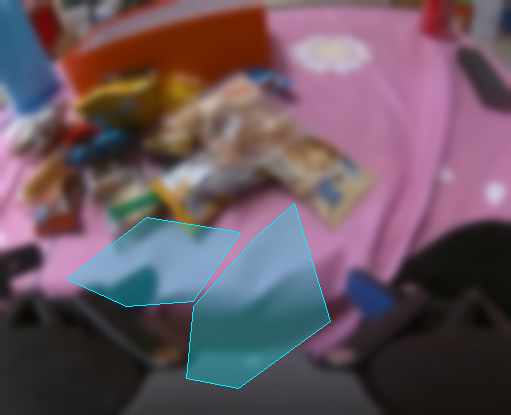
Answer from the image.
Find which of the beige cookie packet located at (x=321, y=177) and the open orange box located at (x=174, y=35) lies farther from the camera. The open orange box.
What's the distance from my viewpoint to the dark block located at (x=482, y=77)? 11.3 in.
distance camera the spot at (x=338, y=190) 9.2 in.
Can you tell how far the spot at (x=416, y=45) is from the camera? 15.6 in.
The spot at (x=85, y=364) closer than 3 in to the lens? Yes.
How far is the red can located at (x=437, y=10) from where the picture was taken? 14.5 in.
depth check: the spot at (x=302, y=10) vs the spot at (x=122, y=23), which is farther The spot at (x=302, y=10).
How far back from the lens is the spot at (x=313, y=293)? 7.8 in.
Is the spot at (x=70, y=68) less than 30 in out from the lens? Yes.
